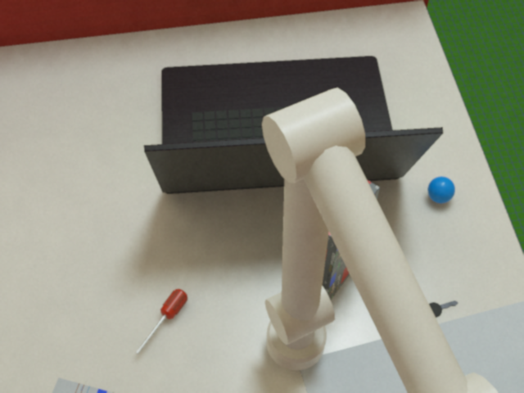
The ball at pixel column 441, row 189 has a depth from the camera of 1.055 meters.
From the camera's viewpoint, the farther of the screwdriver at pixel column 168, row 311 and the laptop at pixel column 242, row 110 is the laptop.
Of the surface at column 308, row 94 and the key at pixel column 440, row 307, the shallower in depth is the key at pixel column 440, row 307.
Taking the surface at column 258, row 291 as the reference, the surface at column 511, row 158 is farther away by 1.230 meters.
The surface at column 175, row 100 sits 1.171 meters from the camera.
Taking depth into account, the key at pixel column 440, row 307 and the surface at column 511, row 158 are 1.373 meters apart.
